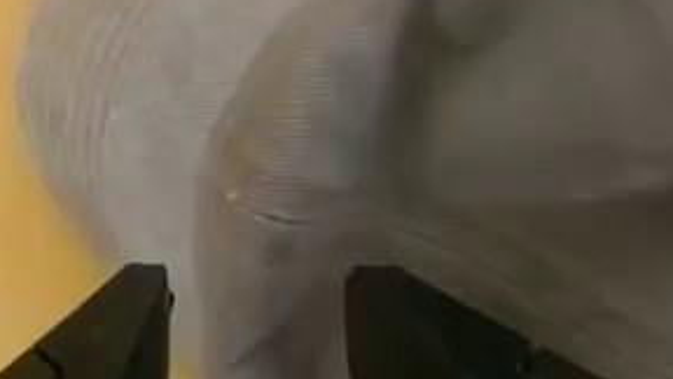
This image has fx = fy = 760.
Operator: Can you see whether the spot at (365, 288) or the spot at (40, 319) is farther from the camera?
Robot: spot at (40, 319)
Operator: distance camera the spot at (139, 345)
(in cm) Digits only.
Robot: 7.5
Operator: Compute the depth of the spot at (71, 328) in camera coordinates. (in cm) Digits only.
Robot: 7.6
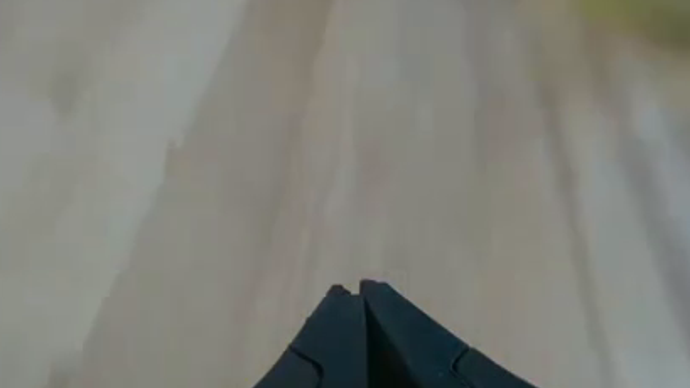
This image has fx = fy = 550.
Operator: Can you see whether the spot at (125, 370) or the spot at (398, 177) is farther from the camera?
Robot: spot at (398, 177)
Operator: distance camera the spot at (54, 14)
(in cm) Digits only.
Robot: 24.1
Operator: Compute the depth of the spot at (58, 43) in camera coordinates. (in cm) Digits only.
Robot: 23.0
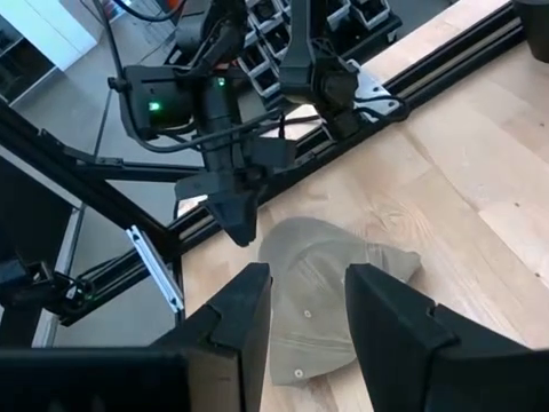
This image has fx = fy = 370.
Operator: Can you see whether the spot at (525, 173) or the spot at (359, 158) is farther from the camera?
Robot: spot at (359, 158)
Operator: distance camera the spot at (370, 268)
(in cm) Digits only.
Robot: 9.8
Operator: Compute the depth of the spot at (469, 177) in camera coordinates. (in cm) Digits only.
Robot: 46.1
